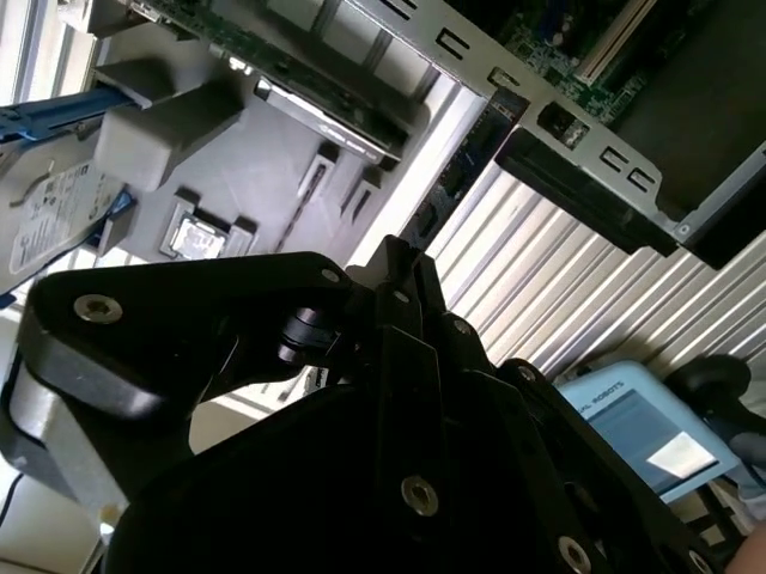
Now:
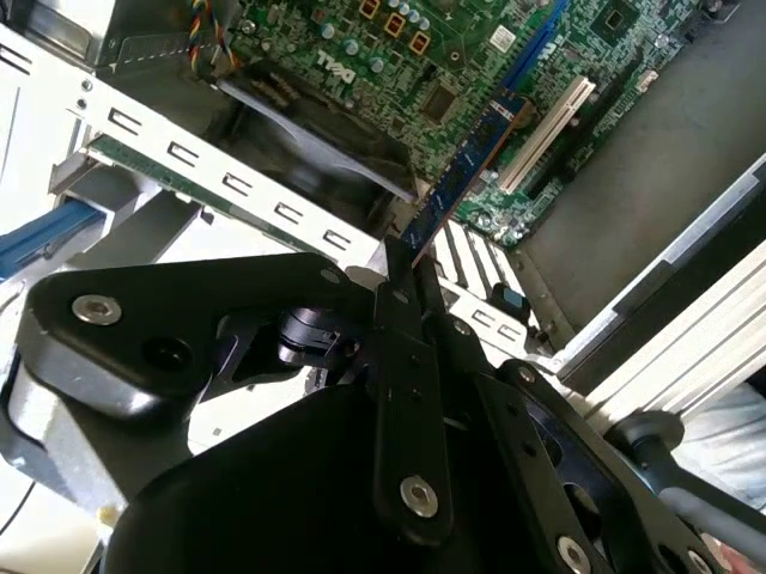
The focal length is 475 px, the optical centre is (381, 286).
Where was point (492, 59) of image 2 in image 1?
out of view
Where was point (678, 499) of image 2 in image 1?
[752, 446]
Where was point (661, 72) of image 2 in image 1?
out of view
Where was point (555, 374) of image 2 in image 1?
[682, 244]
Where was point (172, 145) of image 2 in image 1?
out of view
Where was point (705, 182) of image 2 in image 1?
out of view
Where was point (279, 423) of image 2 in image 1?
on the gripper
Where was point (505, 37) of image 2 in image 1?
out of view
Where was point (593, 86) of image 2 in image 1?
out of view
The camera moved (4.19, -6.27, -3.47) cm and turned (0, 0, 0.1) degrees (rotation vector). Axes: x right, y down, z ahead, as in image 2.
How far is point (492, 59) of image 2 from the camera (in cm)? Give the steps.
In image 1: out of view, so can't triangulate
Depth by eye: about 30.2 cm
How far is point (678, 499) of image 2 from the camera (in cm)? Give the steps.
In image 1: (752, 446)
Lens distortion: small
Without the rotation = (752, 446) rotated by (0, 0, -0.1) degrees = (752, 445)
Shift in x = 752 - 678 = 74 px
Pixels from centre = 752 - 381 = 371 px
Depth = (focal length * move right - pixels from centre * move ahead) / shift = (475 * 4.19 - 371 * (-3.47)) / 74 = (1990.25 - (-1287.37)) / 74 = 3277.62 / 74 = 44.3 cm
